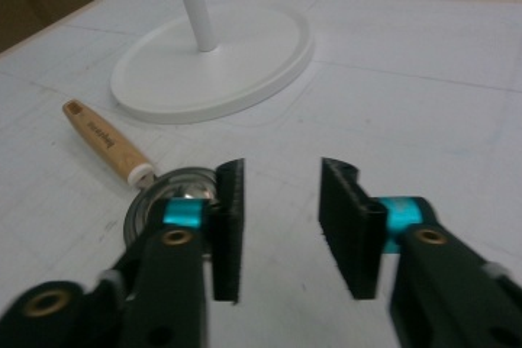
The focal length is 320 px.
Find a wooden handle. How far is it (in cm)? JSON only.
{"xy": [115, 148], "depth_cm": 22.4}
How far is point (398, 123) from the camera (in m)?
0.212
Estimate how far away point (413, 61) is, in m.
0.254
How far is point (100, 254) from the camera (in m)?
0.192
